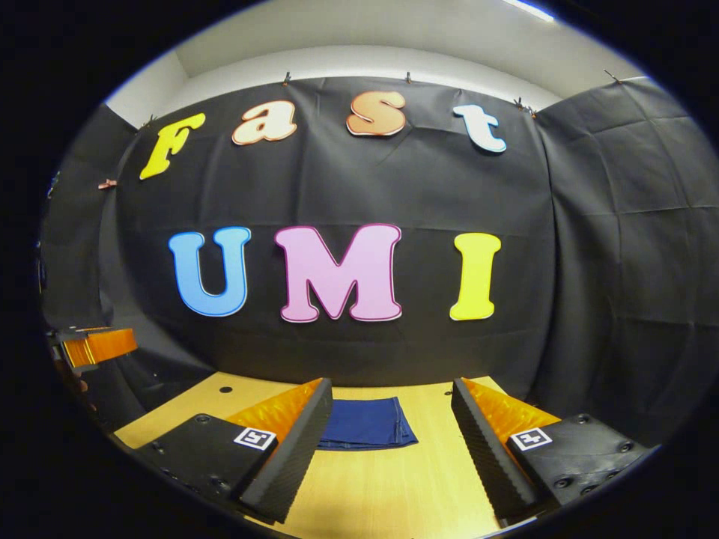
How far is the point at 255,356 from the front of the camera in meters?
0.731

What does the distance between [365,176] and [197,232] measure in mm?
593

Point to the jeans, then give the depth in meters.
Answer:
[367, 424], 0.516 meters

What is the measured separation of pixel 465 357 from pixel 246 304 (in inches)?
29.47

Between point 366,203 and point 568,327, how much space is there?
84.0 cm

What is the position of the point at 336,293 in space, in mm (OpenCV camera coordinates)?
(-66, 78, 678)

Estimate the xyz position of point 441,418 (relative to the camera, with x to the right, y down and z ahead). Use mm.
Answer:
(225, 494, 544)

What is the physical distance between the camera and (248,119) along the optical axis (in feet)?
2.208

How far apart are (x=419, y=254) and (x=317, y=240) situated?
0.298m

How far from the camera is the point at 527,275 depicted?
0.689 m

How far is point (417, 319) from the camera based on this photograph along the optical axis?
0.689 meters

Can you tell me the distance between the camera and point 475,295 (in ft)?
2.232

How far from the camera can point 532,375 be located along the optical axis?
2.279ft

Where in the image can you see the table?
(394, 486)

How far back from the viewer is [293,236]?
675 mm

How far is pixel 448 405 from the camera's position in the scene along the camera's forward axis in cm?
60.4
